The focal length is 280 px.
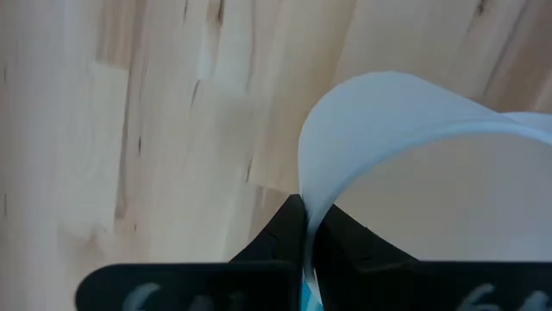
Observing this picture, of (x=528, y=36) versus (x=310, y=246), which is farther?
(x=528, y=36)

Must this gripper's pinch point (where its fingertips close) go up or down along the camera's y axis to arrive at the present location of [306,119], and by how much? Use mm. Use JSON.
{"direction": "up", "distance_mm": 45}

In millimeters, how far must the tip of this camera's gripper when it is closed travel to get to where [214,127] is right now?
107

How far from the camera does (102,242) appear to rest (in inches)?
8.70

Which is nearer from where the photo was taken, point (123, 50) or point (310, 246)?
point (310, 246)

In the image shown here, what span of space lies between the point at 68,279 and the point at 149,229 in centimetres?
9.0

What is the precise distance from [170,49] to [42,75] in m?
0.090

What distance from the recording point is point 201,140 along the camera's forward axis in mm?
195

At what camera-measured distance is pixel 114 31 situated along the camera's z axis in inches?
6.96

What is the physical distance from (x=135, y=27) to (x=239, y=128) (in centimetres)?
9.1

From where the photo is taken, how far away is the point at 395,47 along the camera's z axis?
0.572 feet

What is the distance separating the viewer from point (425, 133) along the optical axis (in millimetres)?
76

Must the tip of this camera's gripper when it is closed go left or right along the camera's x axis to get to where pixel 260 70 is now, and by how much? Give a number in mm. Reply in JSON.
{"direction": "left", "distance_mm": 22}

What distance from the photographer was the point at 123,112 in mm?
191

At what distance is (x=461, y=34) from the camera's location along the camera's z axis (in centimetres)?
17.1

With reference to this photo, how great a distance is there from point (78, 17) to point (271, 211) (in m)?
0.180

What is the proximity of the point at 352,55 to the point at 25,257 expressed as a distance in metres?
0.298

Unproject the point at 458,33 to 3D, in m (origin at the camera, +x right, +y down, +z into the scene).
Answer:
(0.111, -0.077, 0.171)

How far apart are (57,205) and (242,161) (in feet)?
0.490

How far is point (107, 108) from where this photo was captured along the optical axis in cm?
19.1

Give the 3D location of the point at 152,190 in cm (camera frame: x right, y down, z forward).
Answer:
(-9.4, 2.4, 20.7)

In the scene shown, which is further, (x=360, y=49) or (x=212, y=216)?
(x=212, y=216)

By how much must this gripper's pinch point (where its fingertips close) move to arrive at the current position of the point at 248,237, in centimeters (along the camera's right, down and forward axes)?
(-3.3, 4.1, 10.6)

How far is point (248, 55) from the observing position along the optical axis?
0.179 metres

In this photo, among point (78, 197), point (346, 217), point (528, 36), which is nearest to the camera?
point (346, 217)

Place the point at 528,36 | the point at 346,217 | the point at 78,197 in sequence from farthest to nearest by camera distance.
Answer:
the point at 78,197 → the point at 528,36 → the point at 346,217

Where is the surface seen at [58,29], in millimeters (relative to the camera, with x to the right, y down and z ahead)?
(-142, -83, 177)
